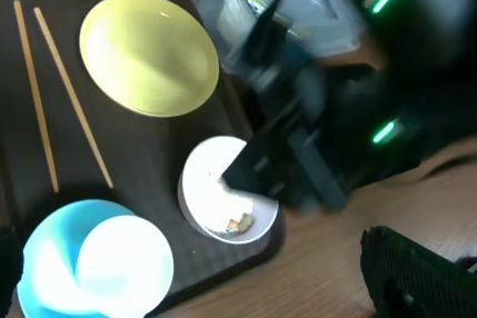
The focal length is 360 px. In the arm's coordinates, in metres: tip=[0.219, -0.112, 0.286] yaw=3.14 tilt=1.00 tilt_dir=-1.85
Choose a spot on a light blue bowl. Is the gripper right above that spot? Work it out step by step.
Light blue bowl: pixel (51, 299)
Going straight down, the gripper lands at: (74, 284)
Error right in the image ≈ -0.008 m
Error up in the image ≈ -0.010 m
Image right, in the arm's axes = (cos(yaw), sin(yaw)) = (cos(3.14), sin(3.14)) = (-1.000, 0.002)
Image up, in the arm's axes = (-sin(yaw), cos(yaw)) = (-0.002, -1.000)
Move = error right × image right + error up × image up = -0.008 × (-1.000, 0.002) + (-0.010) × (-0.002, -1.000) = (0.008, 0.010) m
Goal = tip + move = (0.219, -0.112) + (0.008, 0.010) = (0.227, -0.102) m
Length of the move = √(0.008² + 0.010²) = 0.013 m
Lined up (within 0.02 m)? 0.013 < 0.02, so yes
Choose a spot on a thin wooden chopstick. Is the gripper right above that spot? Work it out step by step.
Thin wooden chopstick: pixel (17, 2)
Going straight down, the gripper lands at: (74, 284)
Error right in the image ≈ -0.104 m
Error up in the image ≈ 0.309 m
Image right, in the arm's axes = (cos(yaw), sin(yaw)) = (cos(3.14), sin(3.14)) = (-1.000, 0.002)
Image up, in the arm's axes = (-sin(yaw), cos(yaw)) = (-0.002, -1.000)
Move = error right × image right + error up × image up = -0.104 × (-1.000, 0.002) + 0.309 × (-0.002, -1.000) = (0.103, -0.309) m
Goal = tip + move = (0.219, -0.112) + (0.103, -0.309) = (0.322, -0.421) m
Length of the move = √(0.103² + (-0.309)²) = 0.326 m
Lined up (within 0.02 m)? 0.326 ≥ 0.02, so no
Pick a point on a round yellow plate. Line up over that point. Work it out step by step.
Round yellow plate: pixel (148, 51)
Going straight down, the gripper lands at: (74, 284)
Error right in the image ≈ 0.062 m
Error up in the image ≈ 0.286 m
Image right, in the arm's axes = (cos(yaw), sin(yaw)) = (cos(3.14), sin(3.14)) = (-1.000, 0.002)
Image up, in the arm's axes = (-sin(yaw), cos(yaw)) = (-0.002, -1.000)
Move = error right × image right + error up × image up = 0.062 × (-1.000, 0.002) + 0.286 × (-0.002, -1.000) = (-0.063, -0.286) m
Goal = tip + move = (0.219, -0.112) + (-0.063, -0.286) = (0.156, -0.398) m
Length of the move = √((-0.063)² + (-0.286)²) = 0.293 m
Lined up before the move (within 0.02 m)? 0.293 ≥ 0.02, so no
